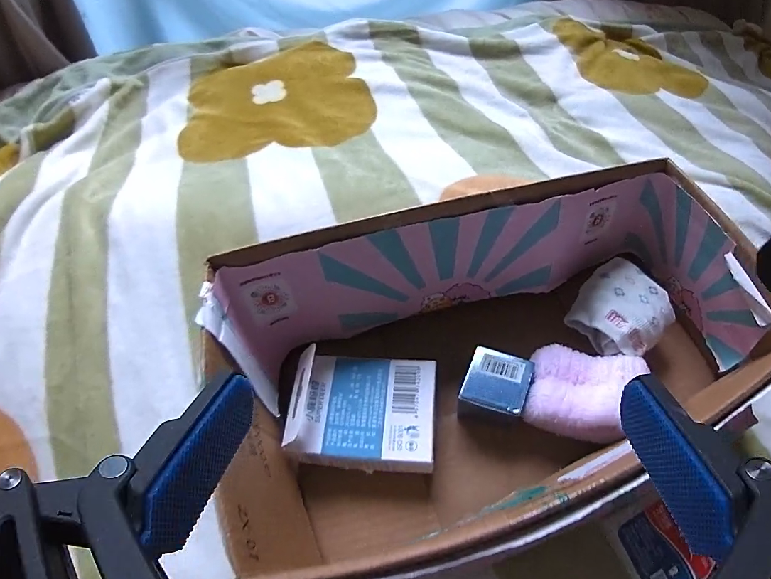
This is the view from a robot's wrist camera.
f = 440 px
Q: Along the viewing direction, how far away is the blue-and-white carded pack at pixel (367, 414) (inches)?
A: 9.2 in.
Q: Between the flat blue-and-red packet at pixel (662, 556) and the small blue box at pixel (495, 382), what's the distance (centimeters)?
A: 15.5 cm.
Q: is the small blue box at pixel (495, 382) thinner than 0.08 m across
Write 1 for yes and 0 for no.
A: 1
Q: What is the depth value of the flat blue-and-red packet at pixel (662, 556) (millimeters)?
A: 186 mm.
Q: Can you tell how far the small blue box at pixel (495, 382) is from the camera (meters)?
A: 0.246 m.
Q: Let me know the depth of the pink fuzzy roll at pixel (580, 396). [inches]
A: 9.2 in.
